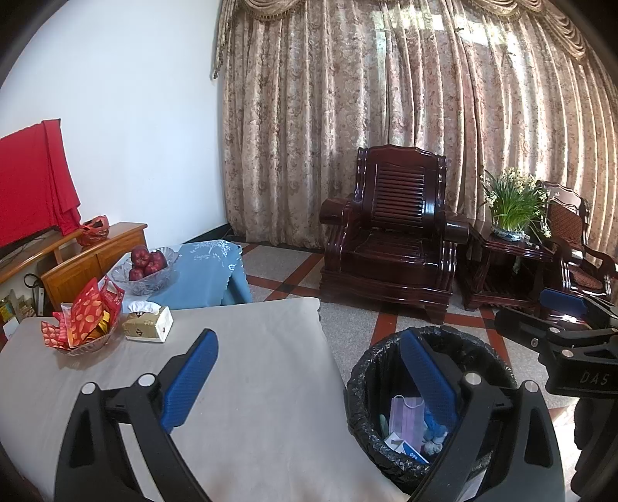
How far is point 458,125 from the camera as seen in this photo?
1.34 metres

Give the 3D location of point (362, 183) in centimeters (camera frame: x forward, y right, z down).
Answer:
(166.5, 39.3, -59.2)

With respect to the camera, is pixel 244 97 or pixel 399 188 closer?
pixel 399 188

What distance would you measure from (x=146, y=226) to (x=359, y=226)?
1478 millimetres

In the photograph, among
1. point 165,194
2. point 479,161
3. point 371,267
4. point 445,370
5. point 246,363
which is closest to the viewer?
point 445,370

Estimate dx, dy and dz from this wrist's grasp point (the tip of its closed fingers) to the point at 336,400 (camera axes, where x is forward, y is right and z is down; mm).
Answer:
(219, 46, 197)

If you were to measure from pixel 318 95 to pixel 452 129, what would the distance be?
115.2 cm

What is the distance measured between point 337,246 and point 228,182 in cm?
164.0

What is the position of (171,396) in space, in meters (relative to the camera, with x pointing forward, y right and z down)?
(0.064, -0.050, 0.048)

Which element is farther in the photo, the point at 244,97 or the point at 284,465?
the point at 244,97

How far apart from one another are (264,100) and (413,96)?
1.36m

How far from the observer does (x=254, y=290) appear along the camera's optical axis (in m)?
1.60

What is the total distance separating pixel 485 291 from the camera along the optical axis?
1235 mm

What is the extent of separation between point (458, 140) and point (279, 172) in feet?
5.28

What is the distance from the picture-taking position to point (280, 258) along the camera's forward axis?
207.0cm

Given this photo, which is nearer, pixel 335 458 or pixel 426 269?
pixel 335 458

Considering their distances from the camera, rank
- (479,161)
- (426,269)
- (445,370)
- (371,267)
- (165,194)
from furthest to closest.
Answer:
(165,194), (479,161), (371,267), (426,269), (445,370)

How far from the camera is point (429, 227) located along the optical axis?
1.53 metres

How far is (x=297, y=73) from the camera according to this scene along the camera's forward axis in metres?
1.65

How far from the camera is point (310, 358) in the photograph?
44.1 cm

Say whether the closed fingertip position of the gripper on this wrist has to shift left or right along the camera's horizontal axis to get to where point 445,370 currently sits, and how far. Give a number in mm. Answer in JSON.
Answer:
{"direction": "right", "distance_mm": 53}

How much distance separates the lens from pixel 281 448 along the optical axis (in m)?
0.27

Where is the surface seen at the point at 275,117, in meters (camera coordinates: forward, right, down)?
(1.866, -0.306, -1.338)

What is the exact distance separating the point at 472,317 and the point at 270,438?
141.8 cm

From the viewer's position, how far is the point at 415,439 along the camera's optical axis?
1.258ft

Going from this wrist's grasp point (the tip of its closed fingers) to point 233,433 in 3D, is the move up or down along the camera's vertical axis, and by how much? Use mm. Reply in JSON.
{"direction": "down", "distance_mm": 232}

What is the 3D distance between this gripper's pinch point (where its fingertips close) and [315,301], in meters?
0.53
